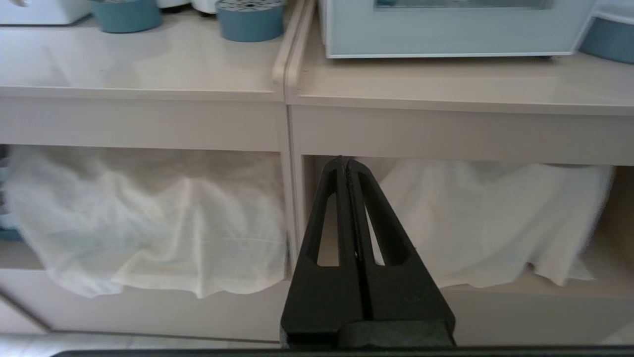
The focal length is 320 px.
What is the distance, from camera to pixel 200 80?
17.69 inches

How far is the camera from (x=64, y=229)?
77.4 centimetres

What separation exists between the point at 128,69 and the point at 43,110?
0.427ft

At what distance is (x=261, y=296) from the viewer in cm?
81.5

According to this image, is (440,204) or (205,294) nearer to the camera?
(440,204)

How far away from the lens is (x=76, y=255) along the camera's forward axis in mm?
785

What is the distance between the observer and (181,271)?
76.0 centimetres

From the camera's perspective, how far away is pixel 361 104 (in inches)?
16.72

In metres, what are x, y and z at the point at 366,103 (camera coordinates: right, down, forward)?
(0.064, -0.101, 0.423)

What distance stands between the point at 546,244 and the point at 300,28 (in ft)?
2.30

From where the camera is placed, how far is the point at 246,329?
0.96m

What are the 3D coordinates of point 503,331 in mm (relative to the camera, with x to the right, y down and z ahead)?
(517, 418, 888)

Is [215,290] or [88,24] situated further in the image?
[215,290]

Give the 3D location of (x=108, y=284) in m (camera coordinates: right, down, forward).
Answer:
(-0.510, 0.252, 0.780)

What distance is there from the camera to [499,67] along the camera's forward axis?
492 millimetres

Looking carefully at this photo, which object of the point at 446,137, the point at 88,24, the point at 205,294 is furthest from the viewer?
the point at 205,294

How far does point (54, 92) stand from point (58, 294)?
694mm

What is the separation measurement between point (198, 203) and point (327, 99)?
42.7 cm

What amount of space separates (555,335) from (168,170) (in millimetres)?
1112

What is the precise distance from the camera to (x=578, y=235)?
0.68 m

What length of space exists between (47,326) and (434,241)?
1192 mm

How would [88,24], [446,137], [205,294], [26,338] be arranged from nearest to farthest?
1. [446,137]
2. [88,24]
3. [205,294]
4. [26,338]

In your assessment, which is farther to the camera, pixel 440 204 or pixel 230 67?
pixel 440 204
